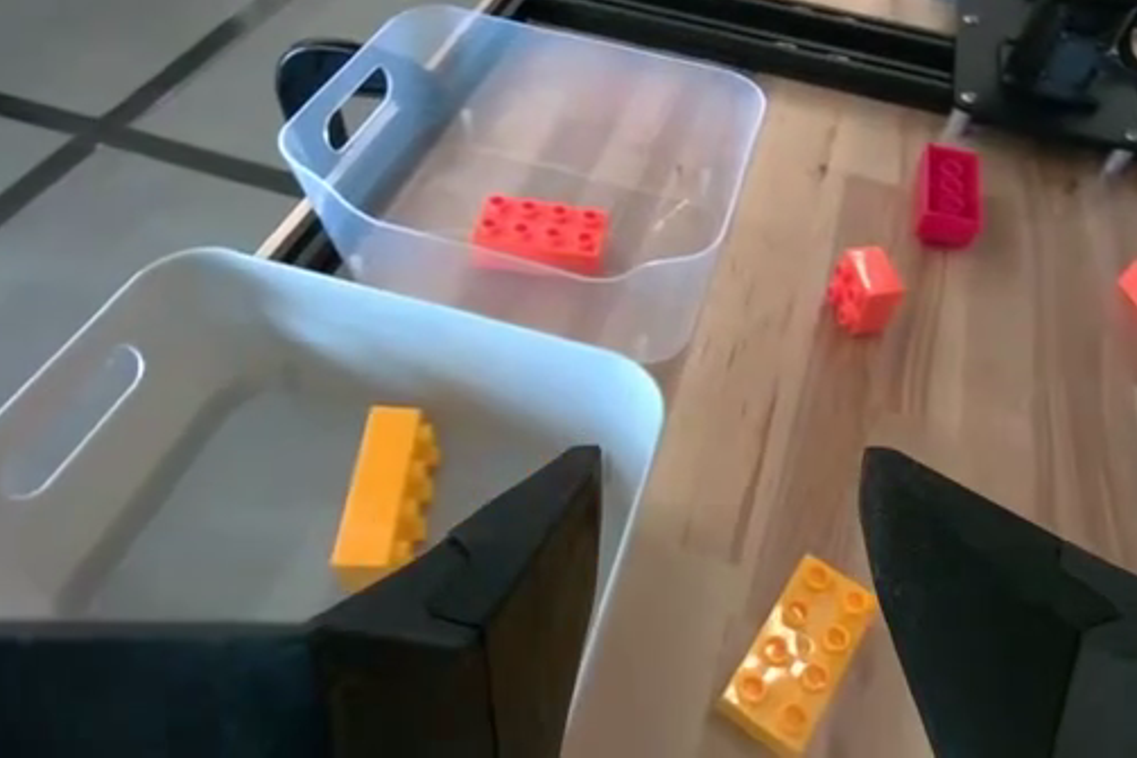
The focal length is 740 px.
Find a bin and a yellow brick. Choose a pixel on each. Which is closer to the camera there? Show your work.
Bin: at (218, 374), depth ≈ 29.7 cm
Yellow brick: at (385, 487), depth ≈ 26.6 cm
Depths: 26.6 < 29.7
Answer: yellow brick
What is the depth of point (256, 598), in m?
0.268
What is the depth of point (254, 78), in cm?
178.1
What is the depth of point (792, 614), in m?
0.266
